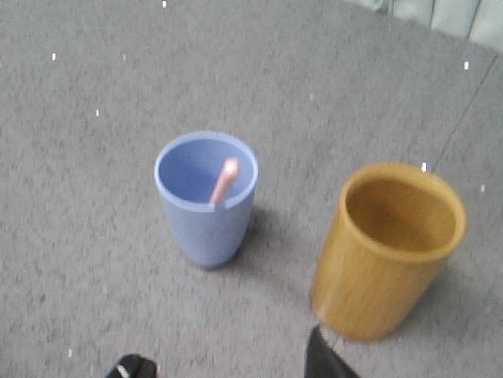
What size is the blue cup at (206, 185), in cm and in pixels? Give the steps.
Real span ≈ 11.8 cm
Opposite edges: (206, 132), (206, 268)
Span in the image = 268 - 132 = 136 px
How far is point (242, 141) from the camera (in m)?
0.561
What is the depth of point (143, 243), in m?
0.487
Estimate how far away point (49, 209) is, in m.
0.510
